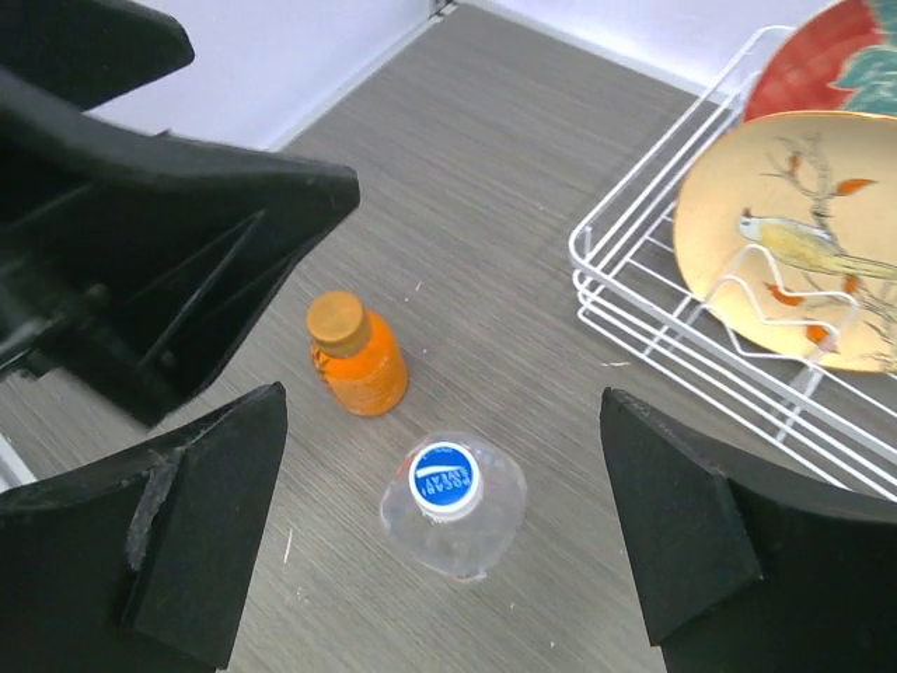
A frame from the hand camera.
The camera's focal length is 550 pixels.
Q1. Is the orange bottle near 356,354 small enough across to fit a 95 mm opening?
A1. Yes

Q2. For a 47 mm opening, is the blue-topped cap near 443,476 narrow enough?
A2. Yes

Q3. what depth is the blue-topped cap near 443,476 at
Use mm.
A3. 225 mm from the camera.

